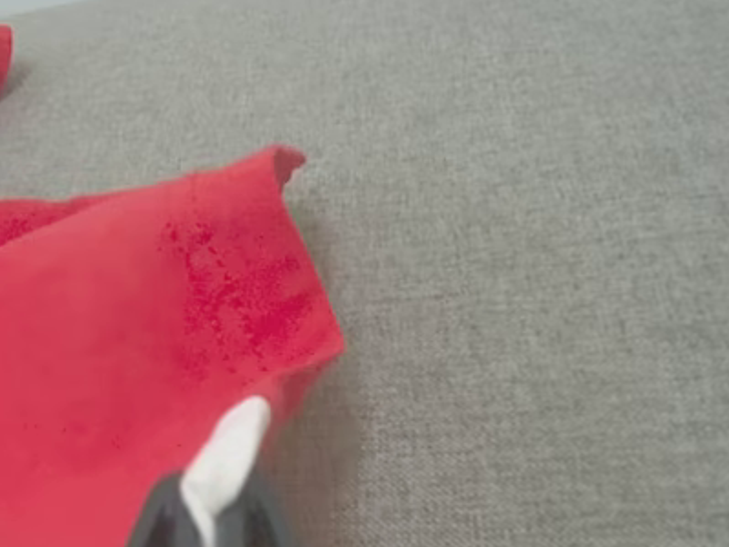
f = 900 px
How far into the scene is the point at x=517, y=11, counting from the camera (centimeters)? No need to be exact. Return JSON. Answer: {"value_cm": 28}
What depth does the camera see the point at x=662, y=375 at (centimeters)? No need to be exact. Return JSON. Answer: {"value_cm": 16}
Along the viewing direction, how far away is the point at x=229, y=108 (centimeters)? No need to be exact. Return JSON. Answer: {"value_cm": 26}
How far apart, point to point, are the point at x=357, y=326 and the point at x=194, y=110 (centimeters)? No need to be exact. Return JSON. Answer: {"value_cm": 11}
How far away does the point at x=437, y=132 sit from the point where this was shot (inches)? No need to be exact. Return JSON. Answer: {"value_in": 9}
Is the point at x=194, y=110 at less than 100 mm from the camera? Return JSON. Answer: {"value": false}
